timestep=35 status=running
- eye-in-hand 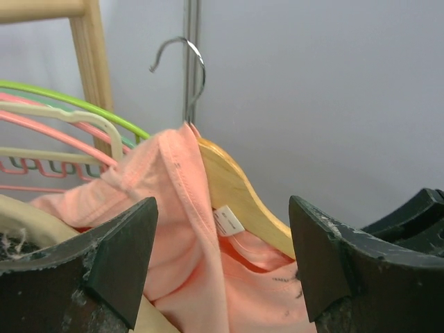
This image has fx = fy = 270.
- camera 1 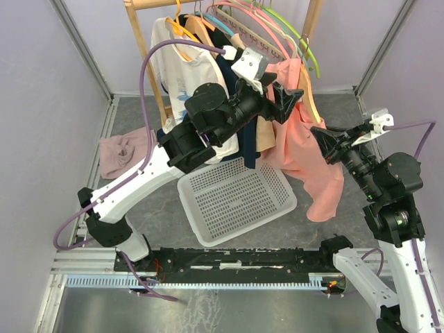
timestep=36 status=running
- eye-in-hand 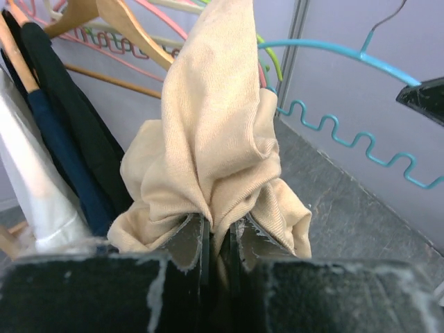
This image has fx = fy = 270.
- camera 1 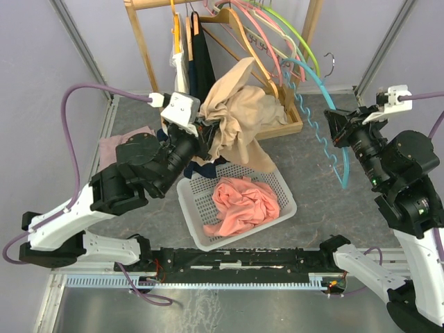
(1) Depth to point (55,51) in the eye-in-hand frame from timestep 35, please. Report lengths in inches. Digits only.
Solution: 19.1
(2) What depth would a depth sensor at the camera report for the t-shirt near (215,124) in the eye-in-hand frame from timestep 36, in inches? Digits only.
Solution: 4.5
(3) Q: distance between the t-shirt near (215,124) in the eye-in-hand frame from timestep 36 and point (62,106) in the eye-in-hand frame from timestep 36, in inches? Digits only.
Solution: 9.0
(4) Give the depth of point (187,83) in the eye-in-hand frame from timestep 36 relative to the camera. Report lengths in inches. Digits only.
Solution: 5.0
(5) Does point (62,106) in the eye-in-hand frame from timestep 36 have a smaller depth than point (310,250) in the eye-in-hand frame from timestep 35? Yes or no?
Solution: no
